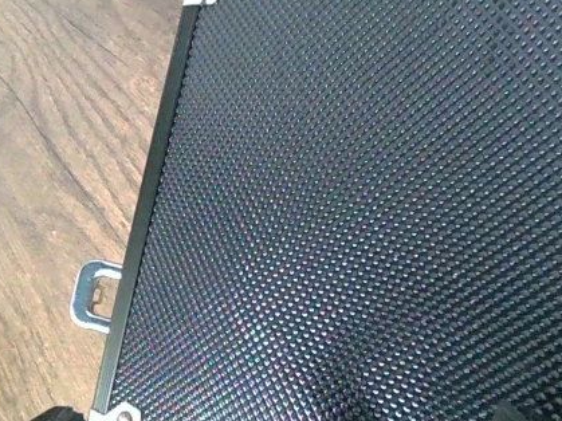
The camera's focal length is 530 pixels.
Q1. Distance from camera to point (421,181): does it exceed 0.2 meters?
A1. No.

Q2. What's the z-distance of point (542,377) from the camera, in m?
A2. Around 0.098 meters.

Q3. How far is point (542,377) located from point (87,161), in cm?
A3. Around 24.4 centimeters.

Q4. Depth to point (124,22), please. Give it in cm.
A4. Around 28.8 centimeters.

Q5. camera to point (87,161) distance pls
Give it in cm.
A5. Around 27.9 centimeters.

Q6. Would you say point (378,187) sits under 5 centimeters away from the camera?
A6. No.

